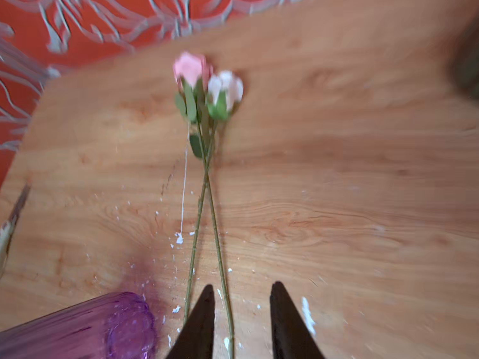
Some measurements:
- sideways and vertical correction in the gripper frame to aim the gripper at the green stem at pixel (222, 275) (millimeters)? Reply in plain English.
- The alignment correction needed for the green stem at pixel (222, 275) in the gripper's own frame is 23 millimeters to the left and 125 millimeters down.
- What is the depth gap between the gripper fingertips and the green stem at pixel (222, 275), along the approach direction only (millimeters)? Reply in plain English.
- Ignoring sideways offset, the green stem at pixel (222, 275) is ahead of the fingertips along the tool axis by 109 millimeters.
